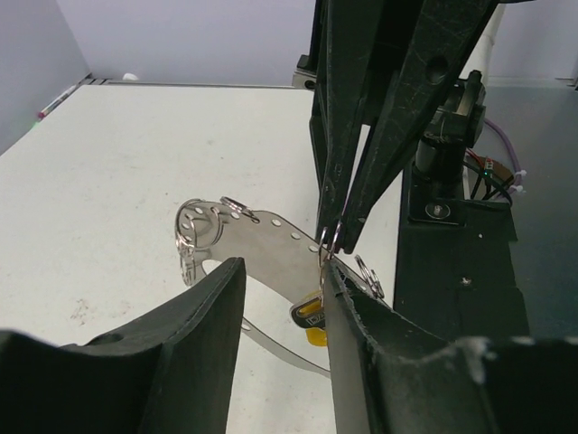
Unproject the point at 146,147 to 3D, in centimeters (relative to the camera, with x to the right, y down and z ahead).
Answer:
(-24.6, -11.9, 68.1)

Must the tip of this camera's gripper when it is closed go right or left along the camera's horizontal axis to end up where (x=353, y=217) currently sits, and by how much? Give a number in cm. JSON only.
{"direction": "right", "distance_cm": 2.9}

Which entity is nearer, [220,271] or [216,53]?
[220,271]

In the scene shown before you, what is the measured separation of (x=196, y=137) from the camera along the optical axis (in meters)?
0.686

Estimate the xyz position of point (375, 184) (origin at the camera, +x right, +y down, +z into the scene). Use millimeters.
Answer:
(35, -13, 158)

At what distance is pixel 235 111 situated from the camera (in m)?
0.732

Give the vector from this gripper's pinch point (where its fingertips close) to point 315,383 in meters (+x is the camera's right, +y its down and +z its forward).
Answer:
(0.028, 0.141, 0.222)

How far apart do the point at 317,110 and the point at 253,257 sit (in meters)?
0.085

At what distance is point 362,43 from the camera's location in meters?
0.144

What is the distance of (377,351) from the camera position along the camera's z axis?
6.5 cm

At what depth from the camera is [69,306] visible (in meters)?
0.466

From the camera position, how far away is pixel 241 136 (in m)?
0.670

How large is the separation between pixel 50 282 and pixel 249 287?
259 millimetres

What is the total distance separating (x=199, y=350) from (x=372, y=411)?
3.9cm

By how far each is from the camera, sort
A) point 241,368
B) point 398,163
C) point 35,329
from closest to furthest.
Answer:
point 398,163, point 241,368, point 35,329

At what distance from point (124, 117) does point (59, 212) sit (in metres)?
0.259

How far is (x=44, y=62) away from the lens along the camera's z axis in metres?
0.831

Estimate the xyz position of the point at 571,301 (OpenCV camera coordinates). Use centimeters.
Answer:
(29.5, 8.8, 39.7)

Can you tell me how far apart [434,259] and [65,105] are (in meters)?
0.794

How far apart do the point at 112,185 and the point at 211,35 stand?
392 millimetres

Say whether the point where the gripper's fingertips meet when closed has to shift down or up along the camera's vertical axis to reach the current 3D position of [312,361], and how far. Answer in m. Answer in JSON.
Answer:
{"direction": "down", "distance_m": 0.124}

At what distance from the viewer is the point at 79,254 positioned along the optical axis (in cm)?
52.2

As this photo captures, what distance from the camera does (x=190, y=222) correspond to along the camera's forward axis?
6.80 inches

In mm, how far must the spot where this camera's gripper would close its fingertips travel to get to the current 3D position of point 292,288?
28

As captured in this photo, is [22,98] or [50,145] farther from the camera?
[22,98]

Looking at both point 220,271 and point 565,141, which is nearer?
point 220,271

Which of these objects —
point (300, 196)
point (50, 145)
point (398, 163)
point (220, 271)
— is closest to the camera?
point (220, 271)
